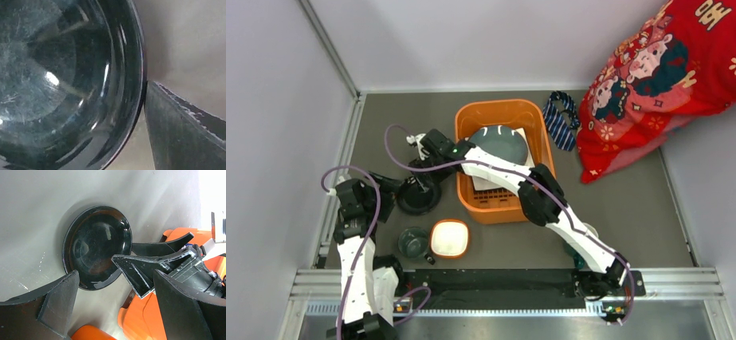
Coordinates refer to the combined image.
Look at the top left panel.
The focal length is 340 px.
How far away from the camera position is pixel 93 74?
0.528ft

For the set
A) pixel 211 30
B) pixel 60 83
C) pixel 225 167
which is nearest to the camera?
pixel 225 167

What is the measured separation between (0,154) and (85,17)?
0.090 meters

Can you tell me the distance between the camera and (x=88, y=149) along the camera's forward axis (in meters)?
0.168

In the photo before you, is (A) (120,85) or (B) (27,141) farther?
(B) (27,141)

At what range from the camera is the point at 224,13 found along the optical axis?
143 mm

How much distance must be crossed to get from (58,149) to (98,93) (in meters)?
0.037

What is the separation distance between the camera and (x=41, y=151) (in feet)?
0.583

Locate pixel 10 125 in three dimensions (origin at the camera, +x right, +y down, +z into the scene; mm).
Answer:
(-56, 22, 181)

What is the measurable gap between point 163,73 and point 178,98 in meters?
0.032

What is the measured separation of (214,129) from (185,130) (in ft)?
0.033

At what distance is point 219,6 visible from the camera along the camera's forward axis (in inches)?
5.61

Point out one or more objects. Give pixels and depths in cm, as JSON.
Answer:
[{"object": "dish", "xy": [7, 31], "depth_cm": 16.4}]

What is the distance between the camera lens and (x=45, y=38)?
0.161 m

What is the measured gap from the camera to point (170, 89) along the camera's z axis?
15.9 cm

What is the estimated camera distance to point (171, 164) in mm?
119

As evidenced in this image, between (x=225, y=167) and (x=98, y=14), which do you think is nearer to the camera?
(x=225, y=167)

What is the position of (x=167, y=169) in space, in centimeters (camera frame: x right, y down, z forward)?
(1.8, 2.9, 12.4)
